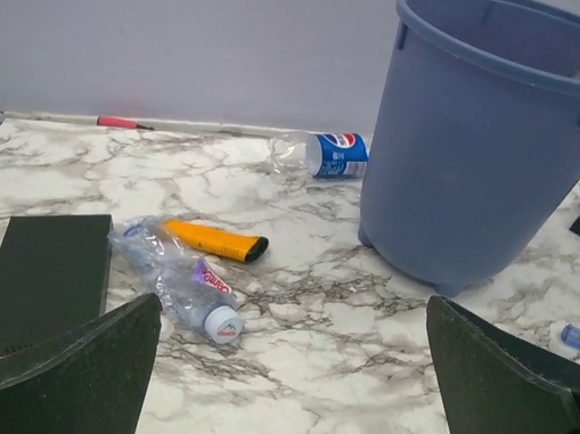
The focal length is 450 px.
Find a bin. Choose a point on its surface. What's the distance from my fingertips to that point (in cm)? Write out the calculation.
Where the fingertips would meet: pixel (293, 306), depth ≈ 14.9 cm
Bin: pixel (481, 164), depth ≈ 38.5 cm
Ahead = object depth - fingertip depth = 38.5 - 14.9 = 23.6 cm
Right of the fingertips ≈ 15.2 cm
Down from the fingertips ≈ -9.2 cm
Distance = √(ahead² + right² + down²) = √(23.6² + 15.2² + (-9.2)²) = 29.5 cm
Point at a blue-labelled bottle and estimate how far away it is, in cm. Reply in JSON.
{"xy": [327, 156], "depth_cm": 62.1}
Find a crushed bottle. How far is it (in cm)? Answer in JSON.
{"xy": [179, 279], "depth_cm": 44.8}
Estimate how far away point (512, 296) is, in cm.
54.6
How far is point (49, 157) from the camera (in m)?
0.59
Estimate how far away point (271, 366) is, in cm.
42.5
